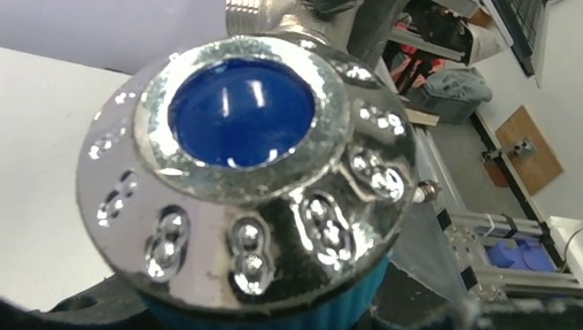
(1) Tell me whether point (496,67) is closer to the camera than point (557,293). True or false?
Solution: False.
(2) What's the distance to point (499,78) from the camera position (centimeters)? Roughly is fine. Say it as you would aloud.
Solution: Two hundred eighty-six centimetres.
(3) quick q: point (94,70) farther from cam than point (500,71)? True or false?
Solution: False.
